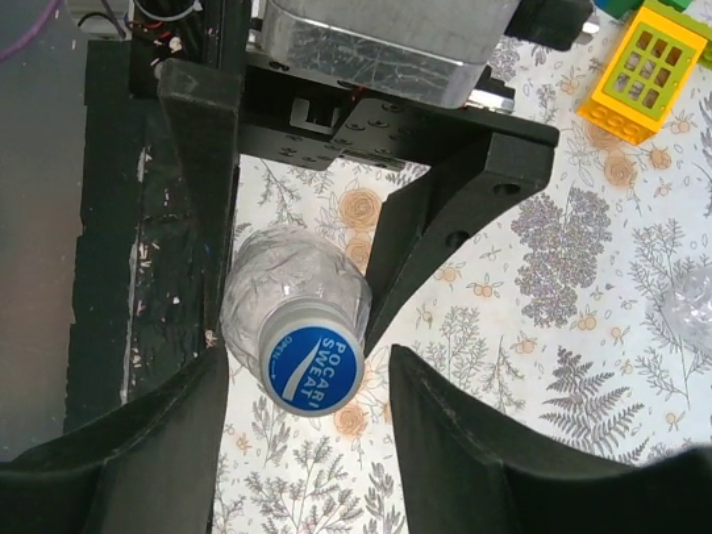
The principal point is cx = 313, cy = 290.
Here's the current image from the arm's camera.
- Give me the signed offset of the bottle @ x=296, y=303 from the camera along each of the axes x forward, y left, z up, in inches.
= (6.5, 0.2, -0.2)
